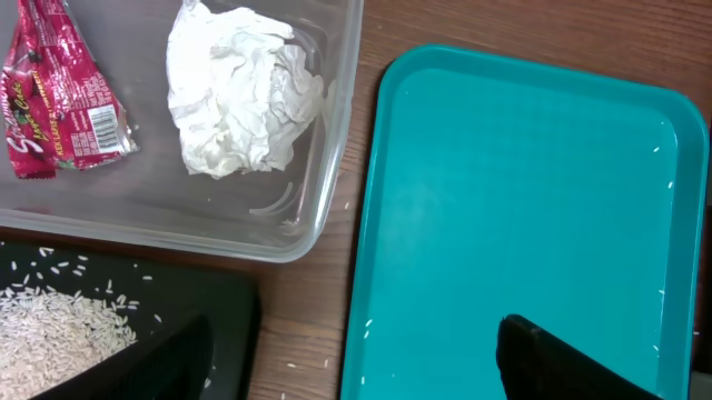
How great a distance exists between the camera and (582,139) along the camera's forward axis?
317 mm

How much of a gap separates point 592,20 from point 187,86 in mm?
351

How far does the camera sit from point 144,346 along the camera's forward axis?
0.070m

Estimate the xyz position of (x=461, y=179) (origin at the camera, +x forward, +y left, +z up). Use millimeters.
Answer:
(300, -86, 18)

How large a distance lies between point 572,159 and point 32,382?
45.0 centimetres

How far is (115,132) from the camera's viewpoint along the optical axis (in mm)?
256

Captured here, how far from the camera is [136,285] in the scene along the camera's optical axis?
0.861ft

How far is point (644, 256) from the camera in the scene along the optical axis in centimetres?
32.3

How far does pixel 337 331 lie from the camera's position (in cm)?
28.6

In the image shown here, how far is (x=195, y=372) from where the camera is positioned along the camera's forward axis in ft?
0.281

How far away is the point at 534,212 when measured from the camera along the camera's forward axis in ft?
1.013

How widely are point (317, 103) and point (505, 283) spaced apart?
8.35 inches

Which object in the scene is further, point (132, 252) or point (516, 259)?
point (516, 259)

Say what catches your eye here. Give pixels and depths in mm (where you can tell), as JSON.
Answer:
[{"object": "teal tray", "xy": [523, 200], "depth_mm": 308}, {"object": "black tray", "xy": [168, 306], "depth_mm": 265}, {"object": "clear tub", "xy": [168, 223]}, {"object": "napkin", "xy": [246, 89], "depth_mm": 236}, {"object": "red wrapper", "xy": [56, 93], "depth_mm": 245}]

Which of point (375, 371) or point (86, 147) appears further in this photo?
point (375, 371)

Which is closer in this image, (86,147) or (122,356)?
(122,356)

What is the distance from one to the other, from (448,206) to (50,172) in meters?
0.285

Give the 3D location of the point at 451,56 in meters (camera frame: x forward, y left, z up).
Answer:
(0.290, -0.076, 0.117)
